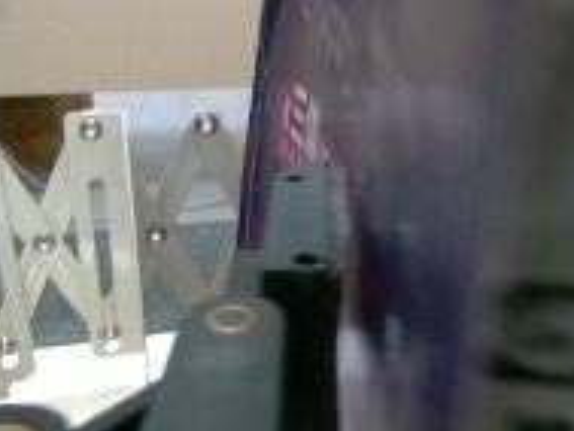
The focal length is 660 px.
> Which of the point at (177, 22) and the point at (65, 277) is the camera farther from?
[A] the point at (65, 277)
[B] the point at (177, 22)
B
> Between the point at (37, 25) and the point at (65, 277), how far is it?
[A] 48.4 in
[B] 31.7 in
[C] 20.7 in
A
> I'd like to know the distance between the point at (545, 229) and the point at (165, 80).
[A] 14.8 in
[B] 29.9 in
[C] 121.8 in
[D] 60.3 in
D
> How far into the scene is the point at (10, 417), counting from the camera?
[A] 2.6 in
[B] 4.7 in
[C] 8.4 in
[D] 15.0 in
A
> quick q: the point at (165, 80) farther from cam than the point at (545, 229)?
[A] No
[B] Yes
B
